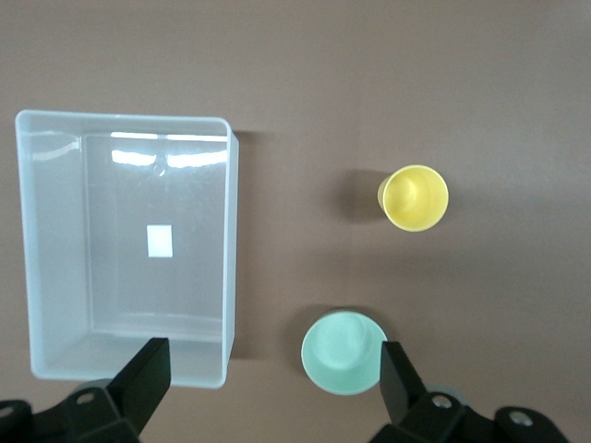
If I want the fingers aimed exactly at the yellow cup, how do I shift them without going forward, in millimetres?
Answer:
right: 169 mm and up: 71 mm
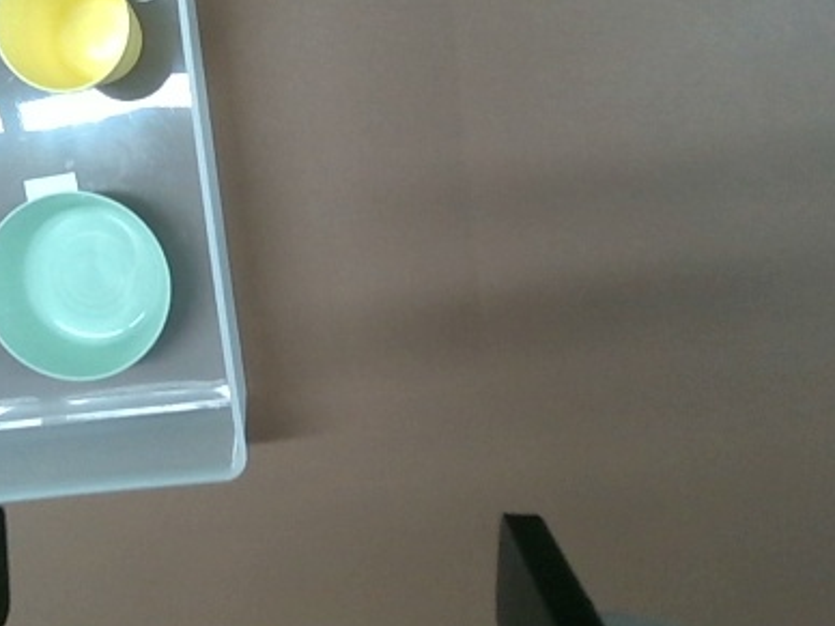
If I want the fingers aimed exactly at the mint-green bowl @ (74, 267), how do I shift them without going forward, in millimetres?
Answer:
left: 148 mm and up: 13 mm
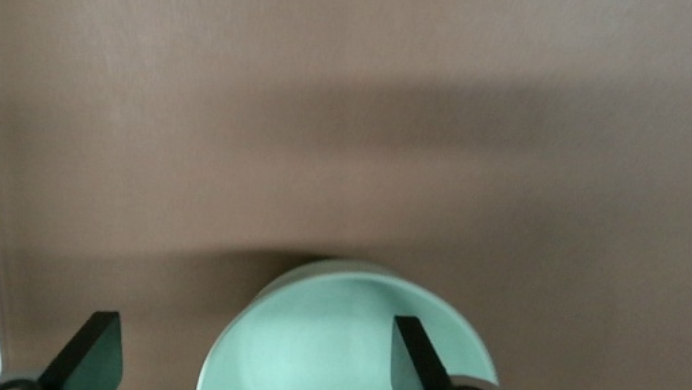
If I want the fingers aimed exactly at the mint-green bowl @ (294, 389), how do I shift them without going forward, in millimetres?
Answer:
right: 13 mm and down: 58 mm
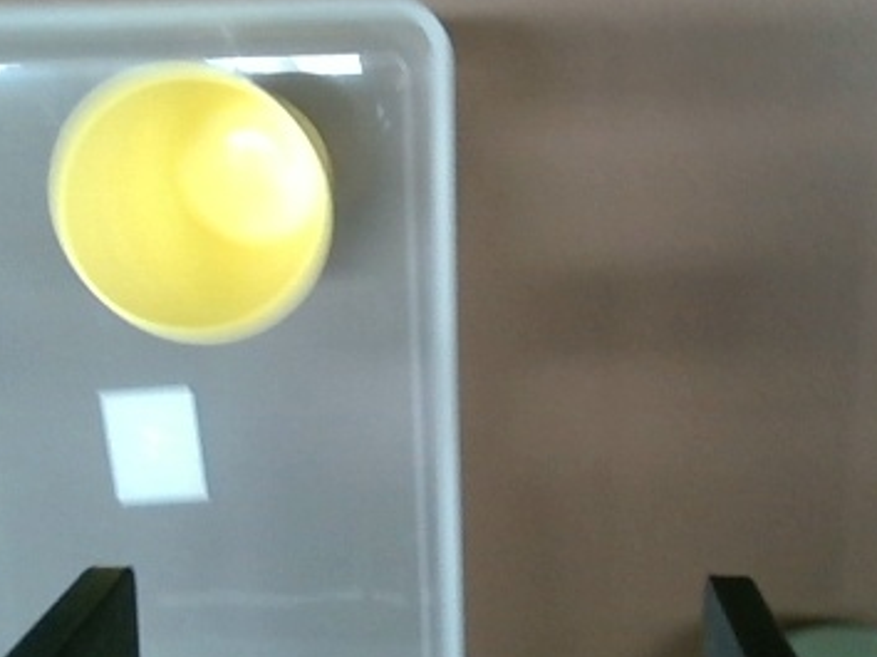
If I want the fingers aimed exactly at the yellow cup, how do I shift them without going forward, in millimetres?
Answer:
left: 96 mm and up: 72 mm
